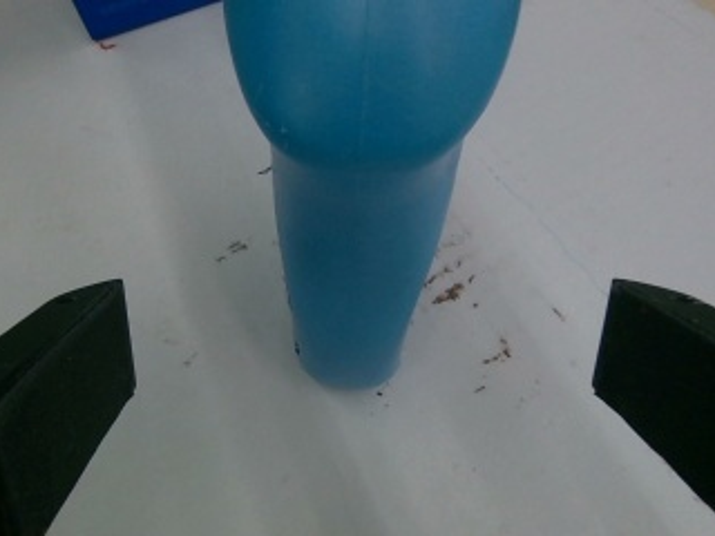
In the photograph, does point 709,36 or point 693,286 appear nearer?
point 693,286

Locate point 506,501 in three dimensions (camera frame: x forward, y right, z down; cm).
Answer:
(18.4, 5.4, 8.6)

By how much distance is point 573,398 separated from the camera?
0.669 feet

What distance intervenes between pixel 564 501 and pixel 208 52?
1.009ft

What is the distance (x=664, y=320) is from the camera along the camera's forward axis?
0.274ft

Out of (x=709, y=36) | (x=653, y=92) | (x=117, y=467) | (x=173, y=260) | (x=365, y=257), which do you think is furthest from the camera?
(x=709, y=36)

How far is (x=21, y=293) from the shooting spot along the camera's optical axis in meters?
0.219

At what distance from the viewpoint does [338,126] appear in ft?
0.250

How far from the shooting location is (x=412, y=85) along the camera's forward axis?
7.4 cm

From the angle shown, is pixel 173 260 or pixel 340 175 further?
pixel 173 260

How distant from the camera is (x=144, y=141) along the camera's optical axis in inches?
10.49

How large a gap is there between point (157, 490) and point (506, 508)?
13.1 centimetres

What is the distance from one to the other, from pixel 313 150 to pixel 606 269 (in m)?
0.198

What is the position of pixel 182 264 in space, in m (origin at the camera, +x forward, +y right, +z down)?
(0.229, -0.085, -0.002)

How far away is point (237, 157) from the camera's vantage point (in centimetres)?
26.3

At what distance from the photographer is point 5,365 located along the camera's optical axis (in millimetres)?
60

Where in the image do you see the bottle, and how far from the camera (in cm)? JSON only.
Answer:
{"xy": [363, 168], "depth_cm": 8.1}

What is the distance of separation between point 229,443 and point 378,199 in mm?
139
